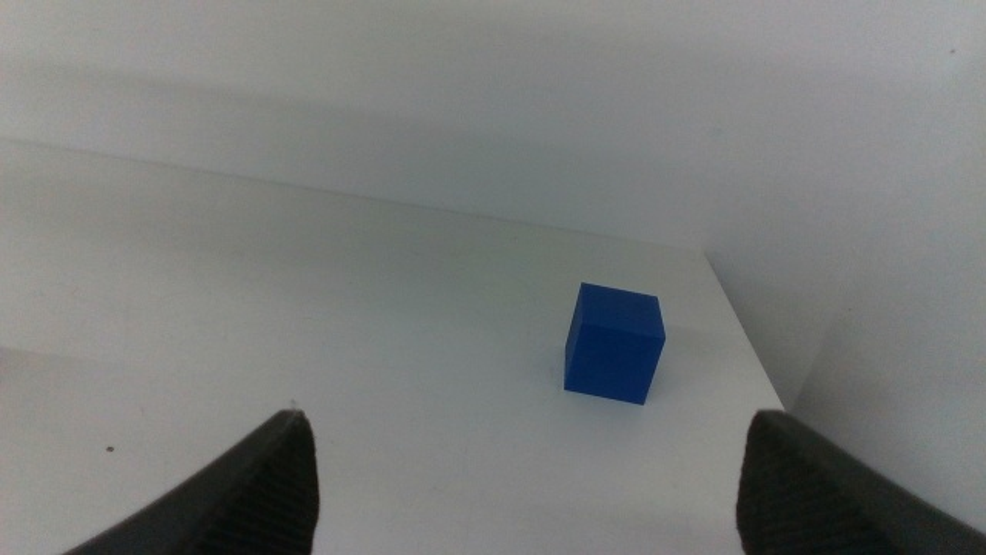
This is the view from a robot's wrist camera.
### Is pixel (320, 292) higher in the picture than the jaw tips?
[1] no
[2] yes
[2]

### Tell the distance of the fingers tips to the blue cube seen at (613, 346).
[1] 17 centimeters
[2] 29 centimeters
[2]

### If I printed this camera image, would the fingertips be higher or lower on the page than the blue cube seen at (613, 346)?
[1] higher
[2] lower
[2]

